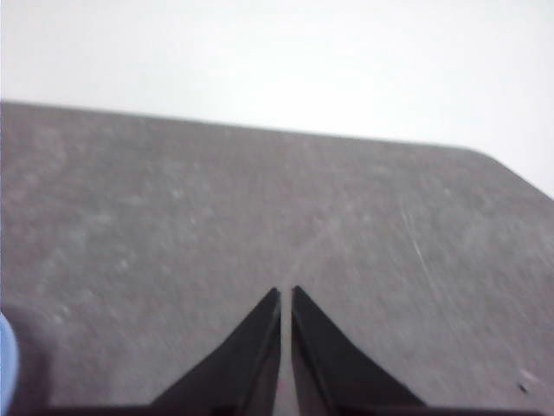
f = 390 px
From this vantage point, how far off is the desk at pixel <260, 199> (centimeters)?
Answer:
About 48.0 centimeters
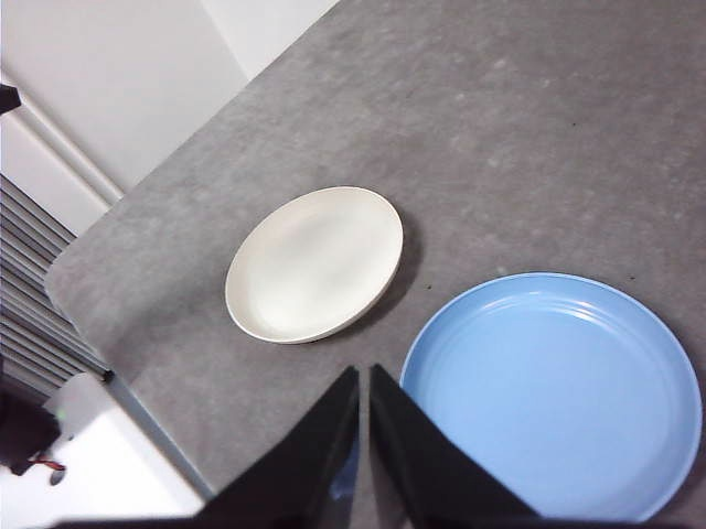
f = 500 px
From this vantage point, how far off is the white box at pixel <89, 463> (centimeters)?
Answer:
About 49.3 centimeters
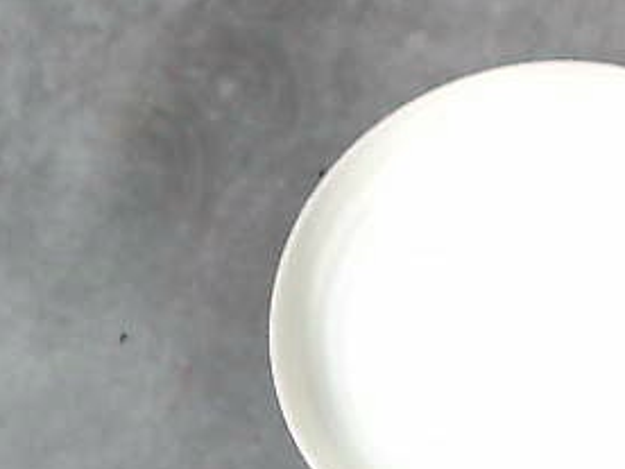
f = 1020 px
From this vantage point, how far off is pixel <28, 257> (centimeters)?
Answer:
About 53.3 centimeters
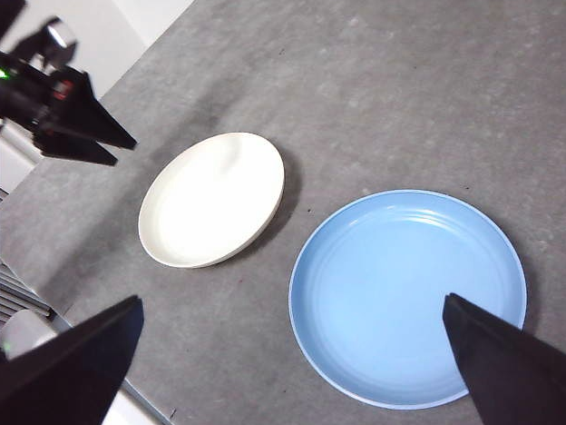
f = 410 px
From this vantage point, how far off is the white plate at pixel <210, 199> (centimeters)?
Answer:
About 52.9 centimeters
